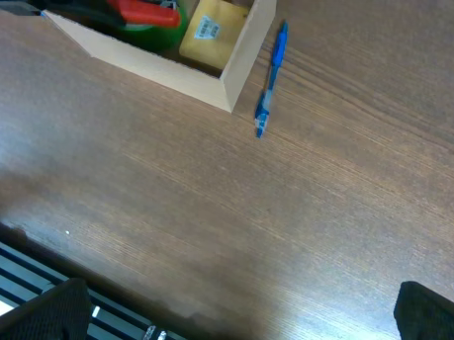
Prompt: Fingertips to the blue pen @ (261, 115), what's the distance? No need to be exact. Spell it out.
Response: three hundred six millimetres

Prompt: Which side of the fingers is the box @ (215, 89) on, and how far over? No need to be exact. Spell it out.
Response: thirty-one millimetres left

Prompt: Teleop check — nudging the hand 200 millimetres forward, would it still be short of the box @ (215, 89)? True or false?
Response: true

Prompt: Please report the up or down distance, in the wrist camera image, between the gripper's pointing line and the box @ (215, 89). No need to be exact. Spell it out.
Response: eighteen millimetres up

